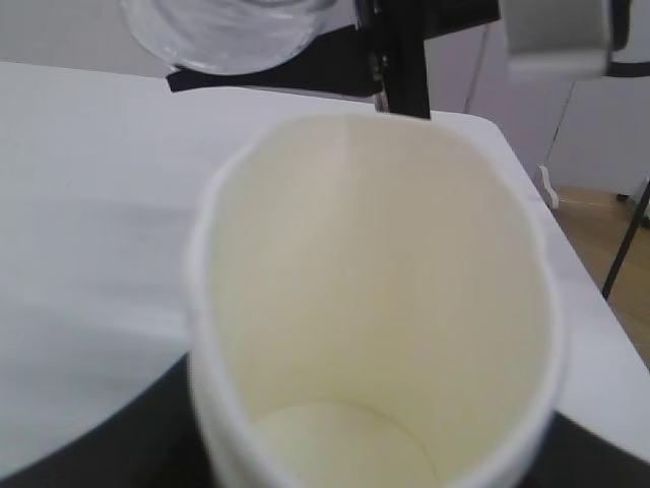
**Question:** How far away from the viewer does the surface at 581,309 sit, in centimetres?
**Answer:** 24.8

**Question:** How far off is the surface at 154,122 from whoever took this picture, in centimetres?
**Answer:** 40.6

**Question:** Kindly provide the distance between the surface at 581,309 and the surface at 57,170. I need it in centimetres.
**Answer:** 31.6

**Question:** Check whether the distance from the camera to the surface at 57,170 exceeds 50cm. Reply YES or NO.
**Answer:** NO.

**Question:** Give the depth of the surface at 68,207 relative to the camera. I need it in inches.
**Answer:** 11.2

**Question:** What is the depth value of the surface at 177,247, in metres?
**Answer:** 0.263

